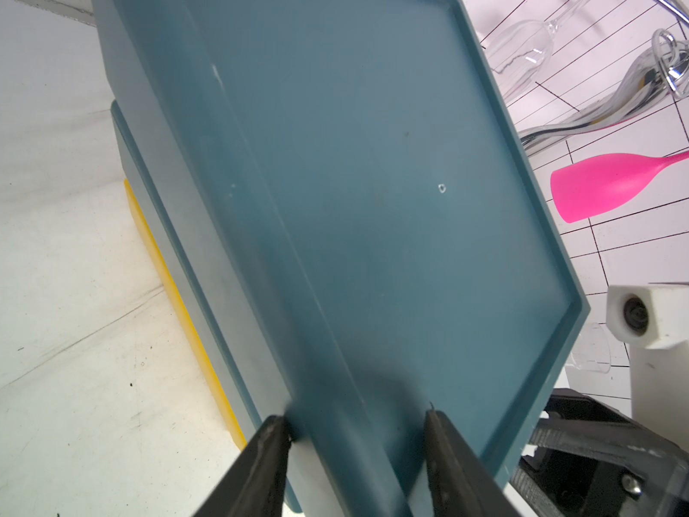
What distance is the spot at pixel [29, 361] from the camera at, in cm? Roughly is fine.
approx. 20 cm
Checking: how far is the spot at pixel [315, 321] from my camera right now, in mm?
approx. 81 mm
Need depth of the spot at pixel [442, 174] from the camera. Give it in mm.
approx. 135 mm
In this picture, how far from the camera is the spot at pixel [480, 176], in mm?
approx. 151 mm
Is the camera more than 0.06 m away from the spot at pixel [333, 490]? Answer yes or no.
yes
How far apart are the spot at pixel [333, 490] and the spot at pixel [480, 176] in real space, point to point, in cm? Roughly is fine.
approx. 14 cm
